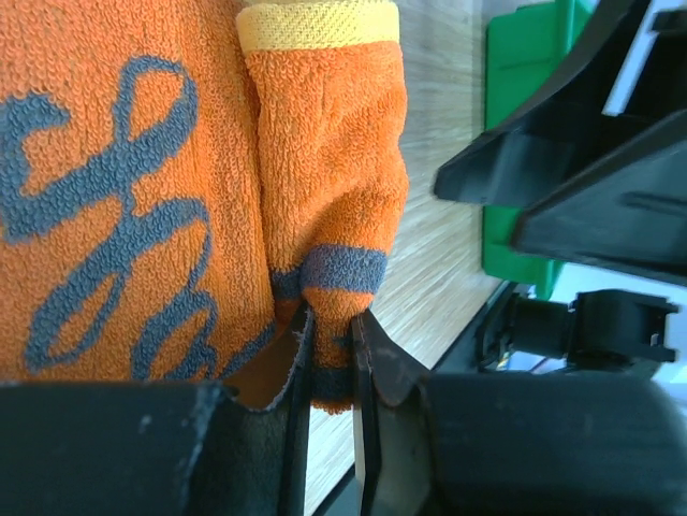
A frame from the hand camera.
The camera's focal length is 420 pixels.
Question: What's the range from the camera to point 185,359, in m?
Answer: 0.118

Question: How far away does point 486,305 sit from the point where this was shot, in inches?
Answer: 17.0

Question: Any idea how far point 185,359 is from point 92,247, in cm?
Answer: 4.1

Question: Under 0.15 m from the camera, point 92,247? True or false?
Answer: true

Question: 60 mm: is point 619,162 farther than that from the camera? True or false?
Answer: true

